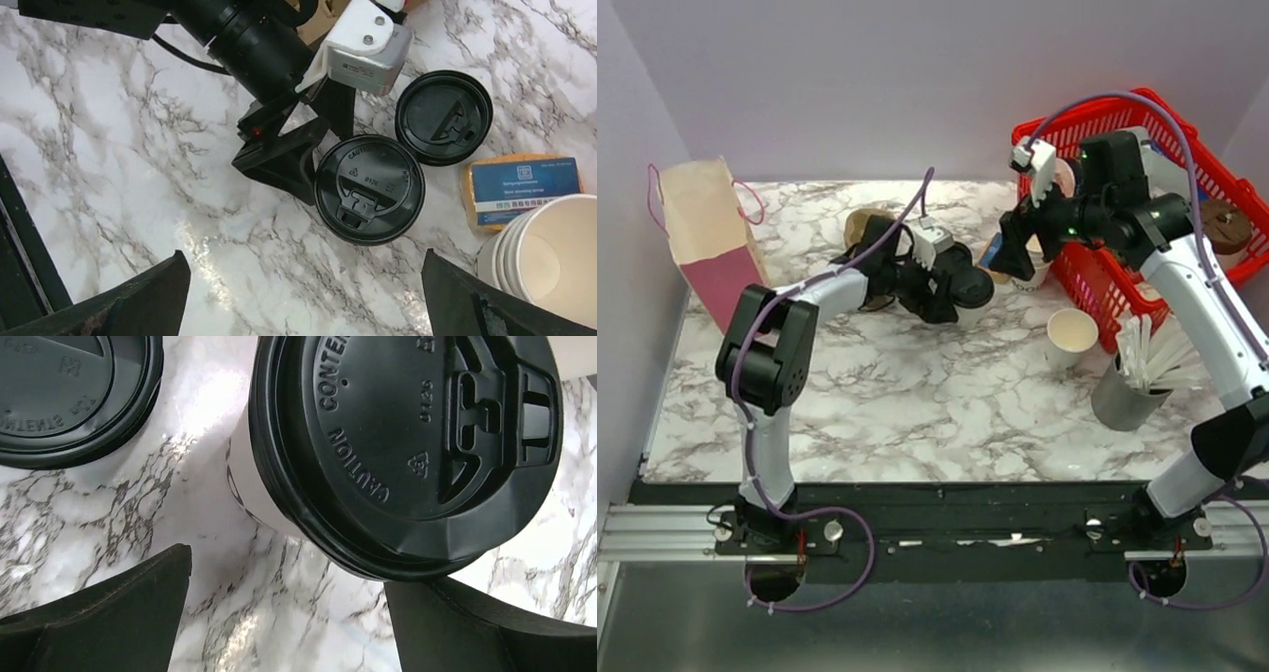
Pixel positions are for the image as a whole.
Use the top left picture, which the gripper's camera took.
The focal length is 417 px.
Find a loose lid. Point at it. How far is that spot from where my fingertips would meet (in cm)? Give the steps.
Where the fingertips would meet: pixel (303, 266), depth ≈ 14.9 cm
Loose lid: pixel (444, 116), depth ≈ 41.6 cm
Ahead = object depth - fingertip depth = 41.6 - 14.9 = 26.7 cm
Right of the fingertips ≈ 13.0 cm
Down from the fingertips ≈ -11.5 cm
Straight-line distance = sqrt(ahead^2 + right^2 + down^2) = sqrt(26.7^2 + 13.0^2 + (-11.5)^2) = 31.8 cm
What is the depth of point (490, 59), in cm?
45.4
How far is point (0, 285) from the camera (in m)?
0.468
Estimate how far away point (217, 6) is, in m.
0.267
